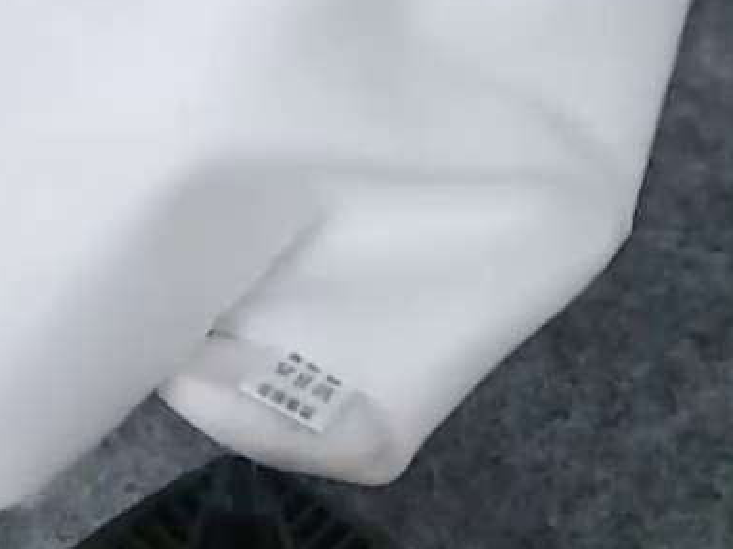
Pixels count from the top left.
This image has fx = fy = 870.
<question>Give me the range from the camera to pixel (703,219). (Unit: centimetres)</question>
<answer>13.6</answer>
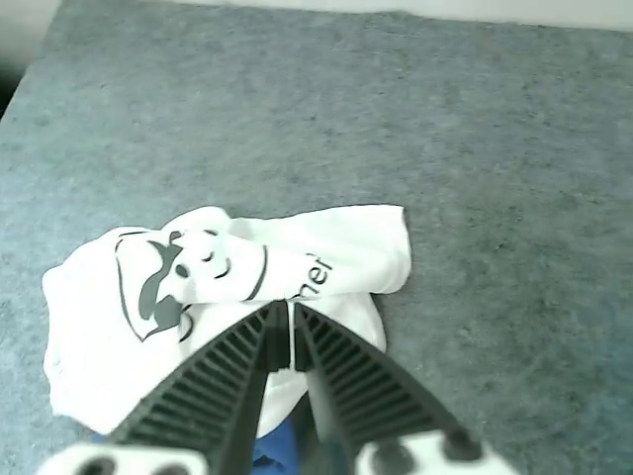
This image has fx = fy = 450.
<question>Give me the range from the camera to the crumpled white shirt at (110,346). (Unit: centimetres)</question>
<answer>27.6</answer>
